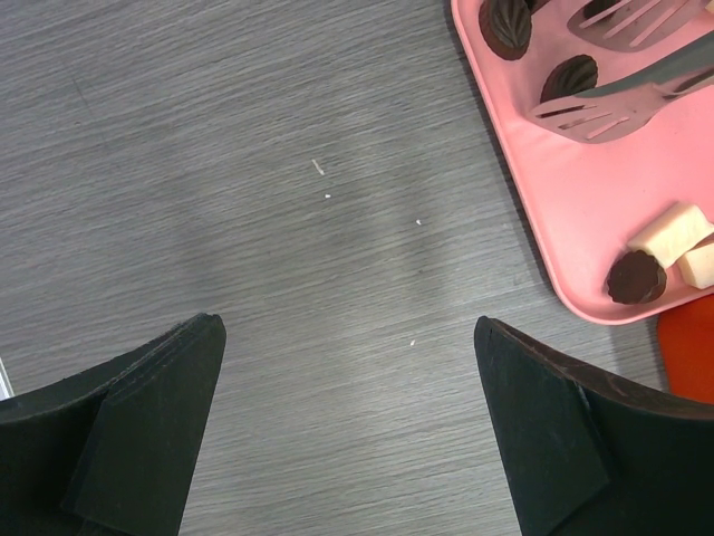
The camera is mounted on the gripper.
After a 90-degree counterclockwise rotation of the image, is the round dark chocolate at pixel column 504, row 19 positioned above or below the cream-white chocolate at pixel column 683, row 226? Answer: below
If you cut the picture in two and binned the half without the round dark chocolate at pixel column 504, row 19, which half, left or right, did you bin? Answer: left
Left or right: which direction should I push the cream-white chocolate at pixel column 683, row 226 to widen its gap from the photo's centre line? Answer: right
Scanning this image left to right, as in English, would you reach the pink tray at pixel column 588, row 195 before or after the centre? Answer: after
